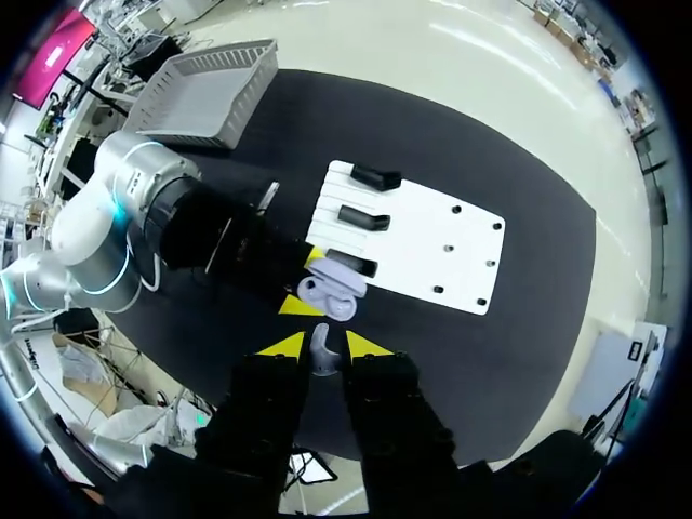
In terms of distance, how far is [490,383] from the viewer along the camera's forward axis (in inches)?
11.20

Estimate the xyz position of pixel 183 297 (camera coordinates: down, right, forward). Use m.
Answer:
(0.079, -0.261, 0.331)

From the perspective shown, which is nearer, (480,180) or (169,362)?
(480,180)

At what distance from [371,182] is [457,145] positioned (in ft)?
0.60

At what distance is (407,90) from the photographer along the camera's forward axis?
1.072 feet

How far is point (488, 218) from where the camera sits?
29.7cm

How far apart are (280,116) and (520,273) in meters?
0.49

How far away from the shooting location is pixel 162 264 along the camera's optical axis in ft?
1.11

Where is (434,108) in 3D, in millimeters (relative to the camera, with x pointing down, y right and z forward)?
(-258, 181, 322)

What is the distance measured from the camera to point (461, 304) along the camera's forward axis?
29.4cm

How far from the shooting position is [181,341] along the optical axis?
32.9cm

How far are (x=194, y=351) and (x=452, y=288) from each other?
440 millimetres

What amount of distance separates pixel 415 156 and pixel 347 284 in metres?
0.26

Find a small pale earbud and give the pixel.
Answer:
(325, 353)

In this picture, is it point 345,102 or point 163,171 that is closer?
point 163,171

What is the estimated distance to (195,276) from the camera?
331 mm

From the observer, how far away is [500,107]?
0.31 metres

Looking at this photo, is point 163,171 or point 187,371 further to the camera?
point 187,371
